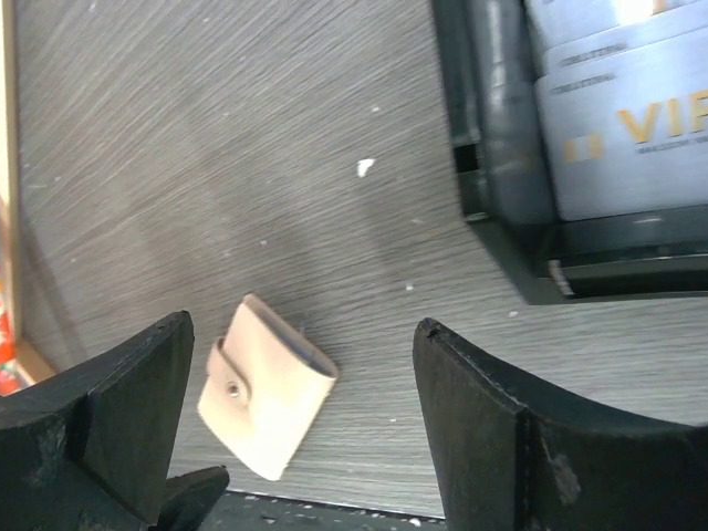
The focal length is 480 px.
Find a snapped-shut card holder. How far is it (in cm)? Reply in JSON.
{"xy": [272, 373], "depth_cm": 28.2}
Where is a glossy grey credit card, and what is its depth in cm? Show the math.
Pixel: (663, 115)
Endpoints: (659, 42), (681, 206)
Apparent size = sqrt((681 - 659)**2 + (206 - 42)**2) = 165 px
Physical size ~ 5.3 cm
Depth = focal length * physical size / apparent size = 480 * 5.3 / 165 = 15.4 cm
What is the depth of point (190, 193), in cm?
31.3
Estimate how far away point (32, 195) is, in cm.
44.8
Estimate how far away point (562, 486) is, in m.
0.064
